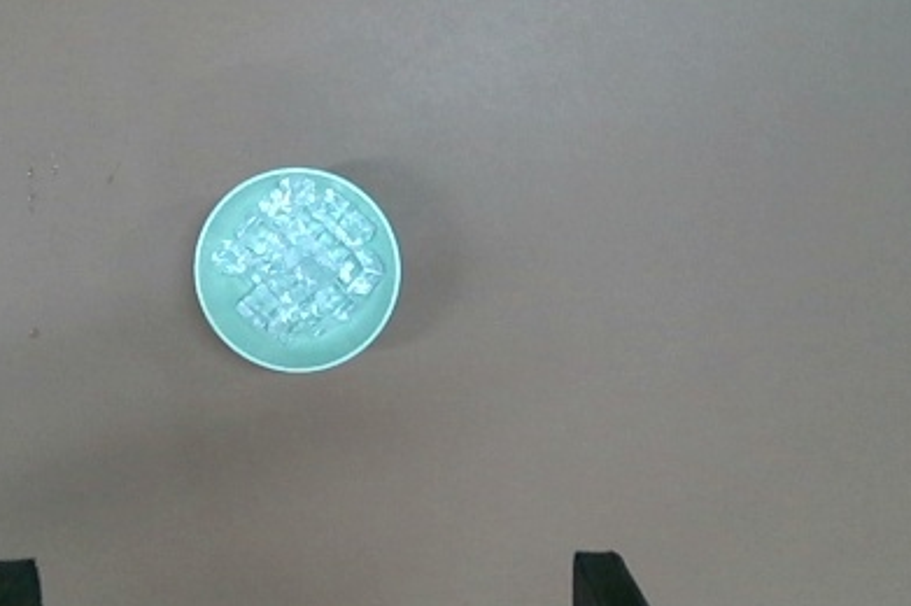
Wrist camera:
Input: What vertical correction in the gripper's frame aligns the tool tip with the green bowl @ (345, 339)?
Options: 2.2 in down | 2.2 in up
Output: 2.2 in down
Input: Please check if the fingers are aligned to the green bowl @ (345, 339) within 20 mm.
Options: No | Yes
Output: No
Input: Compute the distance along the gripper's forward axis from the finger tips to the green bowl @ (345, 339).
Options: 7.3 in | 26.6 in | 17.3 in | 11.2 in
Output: 17.3 in
